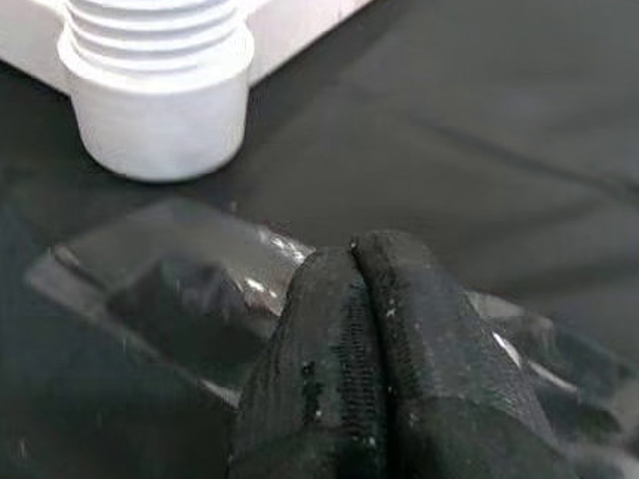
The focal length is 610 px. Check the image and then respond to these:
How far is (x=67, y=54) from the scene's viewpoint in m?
0.167

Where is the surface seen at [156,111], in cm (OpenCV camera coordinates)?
(-4.6, -3.6, 16.9)

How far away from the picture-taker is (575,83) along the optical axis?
0.918 ft

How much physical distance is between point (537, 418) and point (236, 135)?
152 millimetres

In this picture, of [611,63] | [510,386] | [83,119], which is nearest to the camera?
[510,386]

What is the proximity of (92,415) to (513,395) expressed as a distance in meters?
0.100

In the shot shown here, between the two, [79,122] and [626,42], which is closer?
[79,122]

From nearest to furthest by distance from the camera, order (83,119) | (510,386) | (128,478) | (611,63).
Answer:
1. (510,386)
2. (128,478)
3. (83,119)
4. (611,63)

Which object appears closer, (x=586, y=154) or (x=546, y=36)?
(x=586, y=154)

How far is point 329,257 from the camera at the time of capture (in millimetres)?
89

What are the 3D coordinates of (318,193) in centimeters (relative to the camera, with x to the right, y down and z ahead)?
(-0.1, -1.5, 19.6)

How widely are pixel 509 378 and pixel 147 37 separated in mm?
130

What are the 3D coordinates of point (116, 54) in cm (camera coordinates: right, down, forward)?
(-5.4, -5.0, 15.8)

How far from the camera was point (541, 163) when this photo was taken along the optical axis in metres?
0.227

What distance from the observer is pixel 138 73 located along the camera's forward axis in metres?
0.161

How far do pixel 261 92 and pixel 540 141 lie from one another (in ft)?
0.373

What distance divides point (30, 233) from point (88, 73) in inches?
1.87

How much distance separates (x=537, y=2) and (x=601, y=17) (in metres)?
0.039

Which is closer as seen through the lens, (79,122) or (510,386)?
(510,386)

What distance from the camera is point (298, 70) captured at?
0.836ft

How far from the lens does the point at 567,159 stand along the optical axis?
23.2 centimetres

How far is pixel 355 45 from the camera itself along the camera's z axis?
0.913 ft

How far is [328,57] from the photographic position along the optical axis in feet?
0.872
